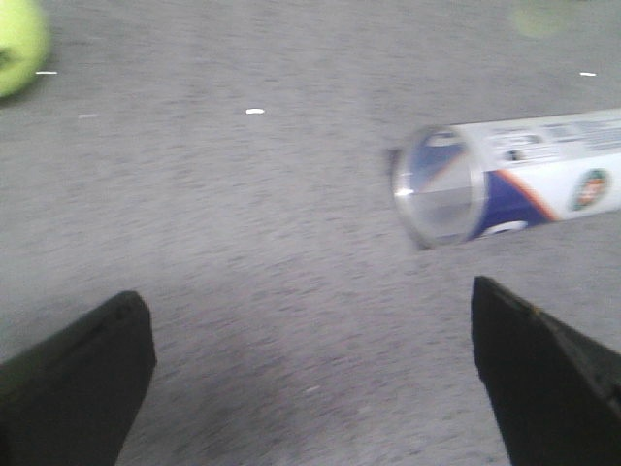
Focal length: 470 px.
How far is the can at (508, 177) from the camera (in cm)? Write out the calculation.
Real size ~ 6.6 cm
Opposite edges: (503, 120), (514, 229)
Apparent size = sqrt((514 - 503)**2 + (229 - 120)**2) = 110 px
Depth = focal length * real size / apparent size = 470 * 6.6 / 110 = 28.2 cm
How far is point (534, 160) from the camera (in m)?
0.277
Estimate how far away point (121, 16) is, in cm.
32.2
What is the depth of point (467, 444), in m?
0.267
